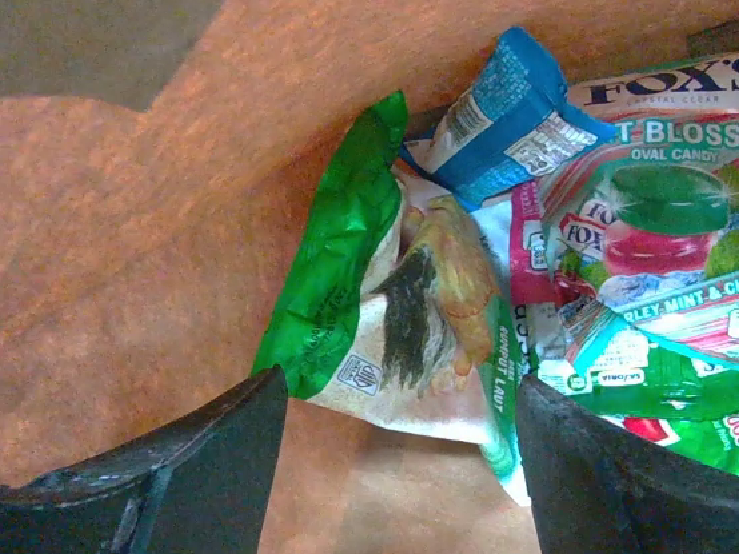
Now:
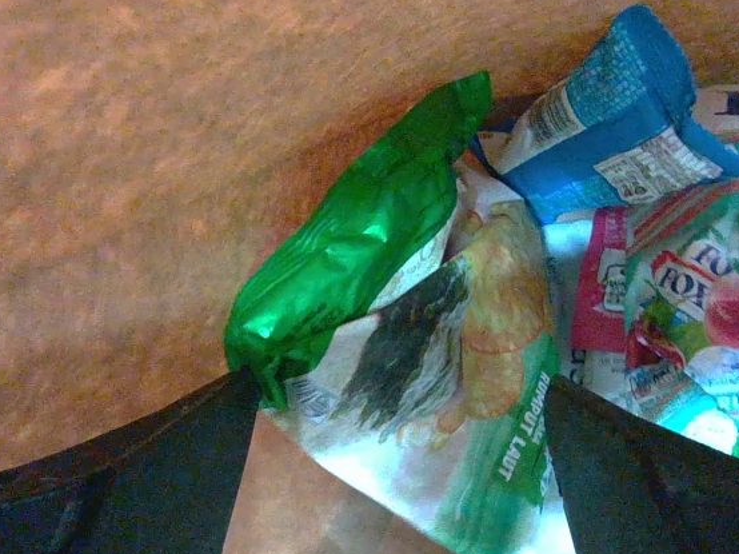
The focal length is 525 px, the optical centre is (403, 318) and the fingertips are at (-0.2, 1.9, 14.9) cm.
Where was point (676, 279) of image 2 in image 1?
[578, 232]
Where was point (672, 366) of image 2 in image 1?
[588, 298]
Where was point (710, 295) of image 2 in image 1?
[604, 240]
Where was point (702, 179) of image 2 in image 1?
[584, 147]
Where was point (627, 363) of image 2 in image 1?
[556, 306]
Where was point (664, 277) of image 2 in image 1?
[570, 232]
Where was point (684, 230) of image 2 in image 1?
[578, 194]
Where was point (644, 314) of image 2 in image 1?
[561, 264]
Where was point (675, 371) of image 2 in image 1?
[591, 301]
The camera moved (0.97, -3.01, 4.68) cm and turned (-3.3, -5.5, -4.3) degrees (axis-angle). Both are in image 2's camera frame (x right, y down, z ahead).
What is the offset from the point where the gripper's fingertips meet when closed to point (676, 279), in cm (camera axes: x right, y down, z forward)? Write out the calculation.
Match in image 1: (578, 232)
Lens distortion: small
Without the rotation = (578, 232) rotated by (3.3, 5.5, 4.3) degrees = (646, 213)
Shift in y = 213 − 279 = -66 px
Pixels from centre = 213 − 318 = -105 px
Depth = (focal length × move down − pixels from centre × move ahead) ÷ shift = (525 × (-3.01) − (-105) × 4.68) ÷ (-66) = (-1580.25 − (-491.4)) ÷ (-66) = -1088.85 ÷ (-66) = 16.5 cm
Right of the camera = (x − centre x) × depth ÷ focal length = (676 − 403) × 16.5 ÷ 525 = 8.6 cm
Down from the camera = (y − centre y) × depth ÷ focal length = (279 − 318) × 16.5 ÷ 525 = -1.2 cm
Offset = (right, down, depth) − fingertips = (8.6, -1.2, 16.5) − (-0.2, 1.9, 14.9) = (8.8, -3.1, 1.6) cm
Between the fingers? no
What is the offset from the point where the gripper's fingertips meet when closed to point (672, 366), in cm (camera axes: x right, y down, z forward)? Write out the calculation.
Match in image 1: (588, 298)
Lens distortion: small
Without the rotation = (588, 298) rotated by (3.3, 5.5, 4.3) degrees = (650, 283)
Shift in y = 283 − 366 = -83 px
Pixels from centre = 283 − 318 = -35 px
Depth = (focal length × move down − pixels from centre × move ahead) ÷ shift = (525 × (-3.01) − (-35) × 4.68) ÷ (-83) = (-1580.25 − (-163.8)) ÷ (-83) = -1416.45 ÷ (-83) = 17.1 cm
Right of the camera = (x − centre x) × depth ÷ focal length = (672 − 403) × 17.1 ÷ 525 = 8.8 cm
Down from the camera = (y − centre y) × depth ÷ focal length = (366 − 318) × 17.1 ÷ 525 = 1.6 cm
Offset = (right, down, depth) − fingertips = (8.8, 1.6, 17.1) − (-0.2, 1.9, 14.9) = (9.0, -0.3, 2.2) cm
Between the fingers? no
